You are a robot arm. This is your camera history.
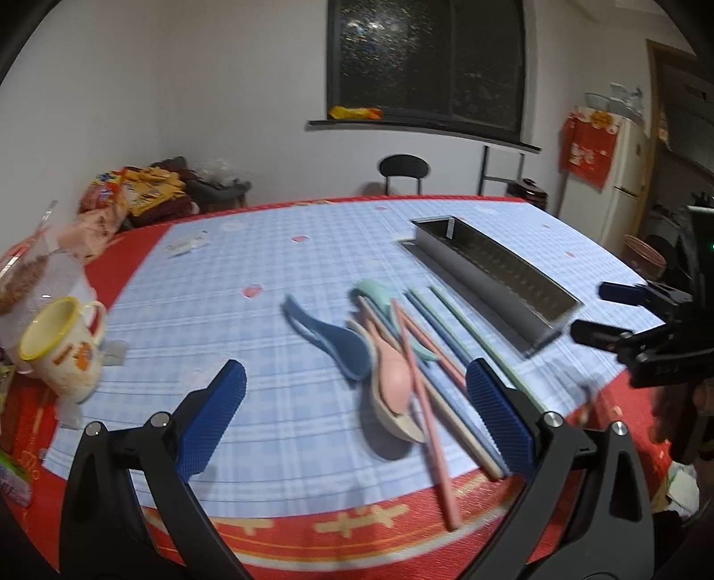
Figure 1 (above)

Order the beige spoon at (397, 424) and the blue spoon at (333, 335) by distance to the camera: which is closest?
beige spoon
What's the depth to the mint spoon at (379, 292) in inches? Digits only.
12
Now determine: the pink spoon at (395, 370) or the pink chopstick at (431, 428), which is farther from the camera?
pink spoon
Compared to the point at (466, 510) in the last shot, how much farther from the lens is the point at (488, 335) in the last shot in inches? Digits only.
6
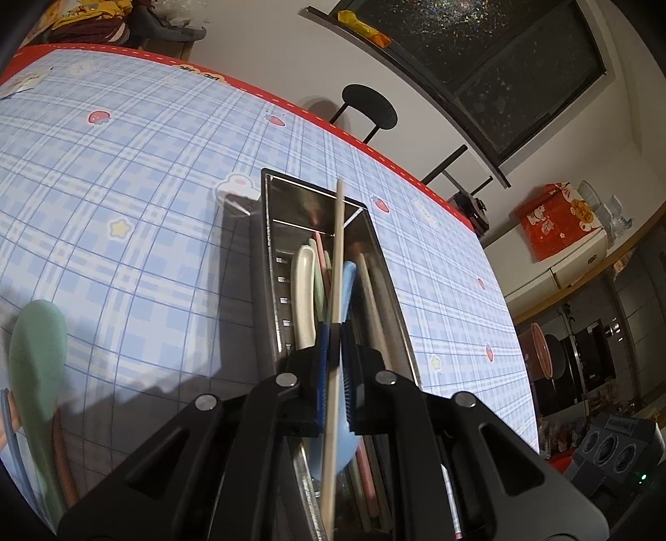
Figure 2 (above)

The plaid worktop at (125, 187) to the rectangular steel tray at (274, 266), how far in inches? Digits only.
5
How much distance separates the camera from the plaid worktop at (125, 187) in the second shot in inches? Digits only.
5
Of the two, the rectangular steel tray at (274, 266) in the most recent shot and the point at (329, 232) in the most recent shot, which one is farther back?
point at (329, 232) in the most recent shot
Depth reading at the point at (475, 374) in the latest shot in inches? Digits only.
11
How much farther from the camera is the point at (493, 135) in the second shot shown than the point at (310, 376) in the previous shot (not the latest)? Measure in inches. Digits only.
40
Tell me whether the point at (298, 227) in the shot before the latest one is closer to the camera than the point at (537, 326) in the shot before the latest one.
No.
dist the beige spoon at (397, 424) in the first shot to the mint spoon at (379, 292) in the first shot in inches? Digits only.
7
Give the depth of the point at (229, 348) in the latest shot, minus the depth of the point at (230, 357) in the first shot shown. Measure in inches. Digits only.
-5
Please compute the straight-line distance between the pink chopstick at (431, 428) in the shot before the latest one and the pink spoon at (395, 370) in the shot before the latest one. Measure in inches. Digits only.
2
